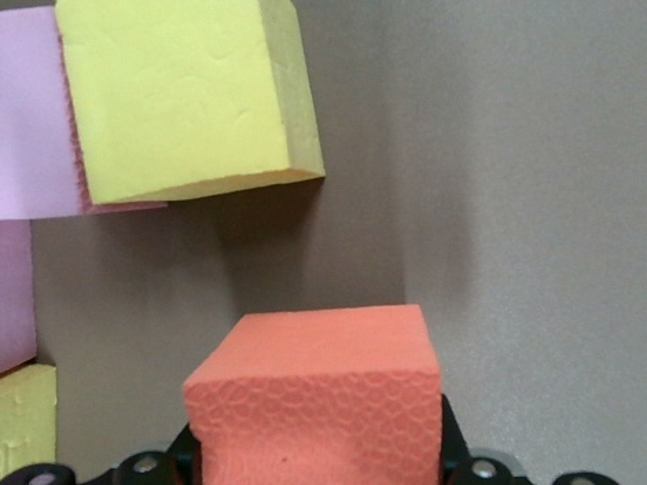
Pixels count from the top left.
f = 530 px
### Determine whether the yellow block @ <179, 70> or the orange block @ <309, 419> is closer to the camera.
the orange block

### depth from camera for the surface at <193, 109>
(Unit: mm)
148 mm

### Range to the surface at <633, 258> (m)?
0.189 m

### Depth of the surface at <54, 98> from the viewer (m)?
0.154 m

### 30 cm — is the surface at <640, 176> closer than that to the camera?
yes

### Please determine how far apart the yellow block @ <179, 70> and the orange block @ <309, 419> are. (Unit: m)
0.098 m

